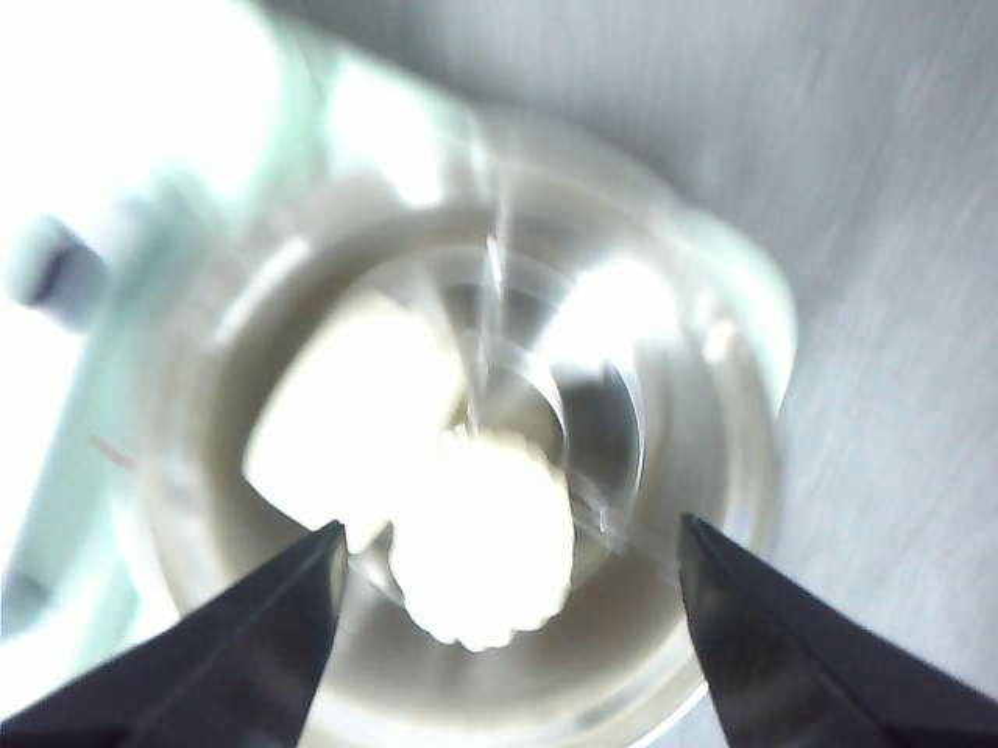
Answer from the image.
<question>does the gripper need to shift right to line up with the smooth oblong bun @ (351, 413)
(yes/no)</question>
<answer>no</answer>
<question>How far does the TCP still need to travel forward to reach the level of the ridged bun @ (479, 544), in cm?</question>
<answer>5.6</answer>
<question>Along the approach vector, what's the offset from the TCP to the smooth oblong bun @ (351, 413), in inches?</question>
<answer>2.3</answer>
